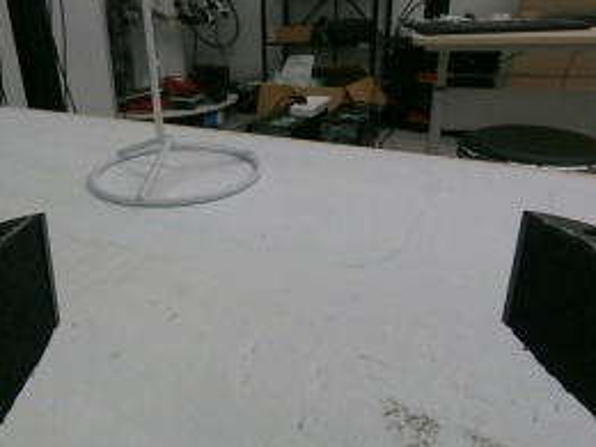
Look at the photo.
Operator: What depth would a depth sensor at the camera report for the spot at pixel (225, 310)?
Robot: roughly 0.229 metres
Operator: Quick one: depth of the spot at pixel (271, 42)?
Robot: roughly 3.051 metres
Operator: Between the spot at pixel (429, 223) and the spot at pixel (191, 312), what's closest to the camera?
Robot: the spot at pixel (191, 312)
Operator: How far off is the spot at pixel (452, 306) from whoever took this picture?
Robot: roughly 0.238 metres
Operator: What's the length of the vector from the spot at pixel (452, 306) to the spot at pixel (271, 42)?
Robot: roughly 3.049 metres
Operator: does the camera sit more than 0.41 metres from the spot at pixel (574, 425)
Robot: no
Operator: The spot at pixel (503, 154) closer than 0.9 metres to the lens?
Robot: no
